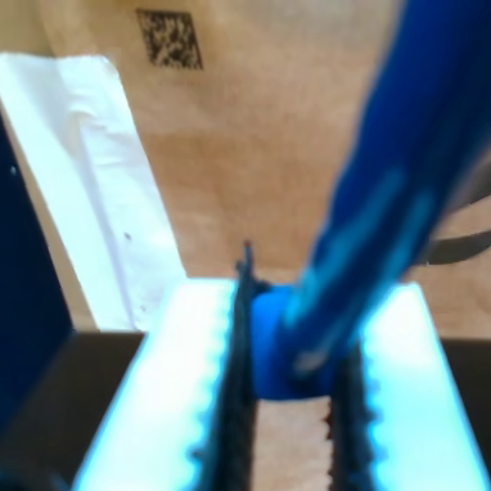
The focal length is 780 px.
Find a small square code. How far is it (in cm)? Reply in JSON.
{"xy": [171, 36], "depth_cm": 25.7}
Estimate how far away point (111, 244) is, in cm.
31.7
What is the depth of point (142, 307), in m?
0.335
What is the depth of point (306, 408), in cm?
33.5
